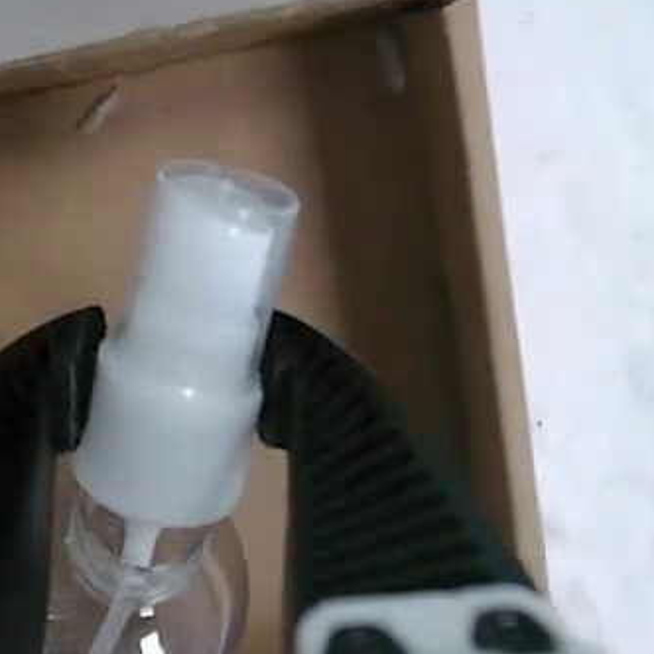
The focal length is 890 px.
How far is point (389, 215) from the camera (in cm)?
19.1
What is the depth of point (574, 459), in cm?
19.7
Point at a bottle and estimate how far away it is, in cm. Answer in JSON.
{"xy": [150, 578], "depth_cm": 14.0}
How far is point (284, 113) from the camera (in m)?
0.19
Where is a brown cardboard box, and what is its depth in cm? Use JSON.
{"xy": [341, 95], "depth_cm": 18.7}
